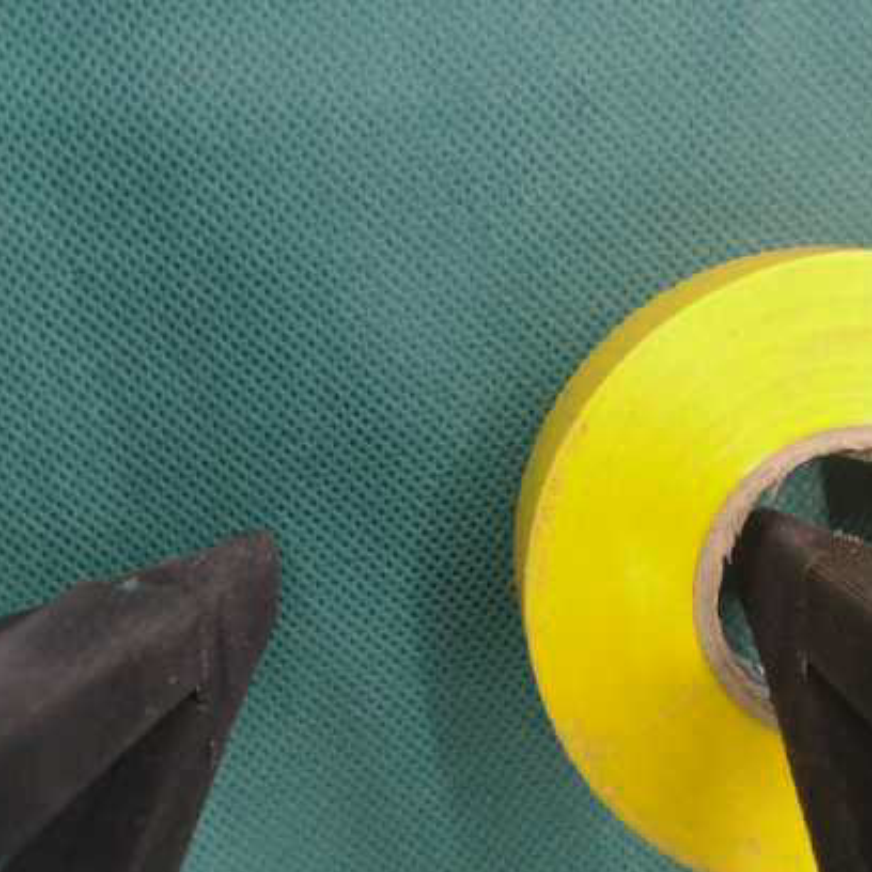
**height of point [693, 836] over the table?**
Its height is 2.6cm.

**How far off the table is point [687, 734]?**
Its height is 2.5cm.

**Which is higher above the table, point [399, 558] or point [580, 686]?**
Point [580, 686] is higher.

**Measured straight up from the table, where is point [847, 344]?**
It's 2.3cm up.

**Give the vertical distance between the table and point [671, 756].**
Its height is 2.5cm.

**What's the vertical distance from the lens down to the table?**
The camera is at 15.7cm.

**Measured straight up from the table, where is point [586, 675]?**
Its height is 2.5cm.

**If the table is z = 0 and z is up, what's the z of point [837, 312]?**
It's 2.3cm up.

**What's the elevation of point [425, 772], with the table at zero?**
Its height is 0.0cm.

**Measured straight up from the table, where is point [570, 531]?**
Its height is 2.4cm.

